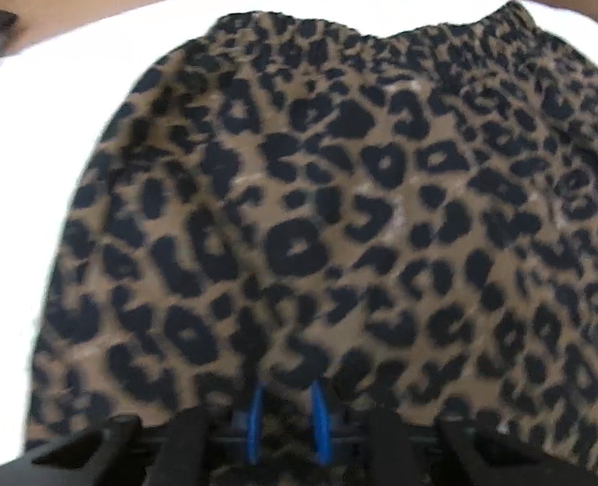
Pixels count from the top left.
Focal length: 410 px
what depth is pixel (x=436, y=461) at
about 0.078 meters

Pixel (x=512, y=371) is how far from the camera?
about 0.151 meters

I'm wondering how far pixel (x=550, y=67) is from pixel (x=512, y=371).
about 0.224 meters

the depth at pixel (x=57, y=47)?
about 0.221 meters

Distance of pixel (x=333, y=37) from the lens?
about 0.215 meters

